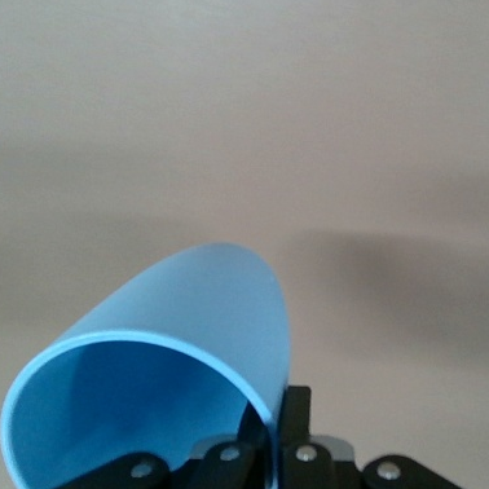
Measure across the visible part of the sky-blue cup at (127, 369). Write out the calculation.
Physical size ~ 7.9 cm
Edge pixels: (6, 395), (287, 336)
Size in pixels = sqrt((287 - 6)**2 + (395 - 336)**2) = 287 px
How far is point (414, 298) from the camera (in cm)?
34.9
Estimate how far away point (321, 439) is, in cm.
12.9
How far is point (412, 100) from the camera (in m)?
0.310
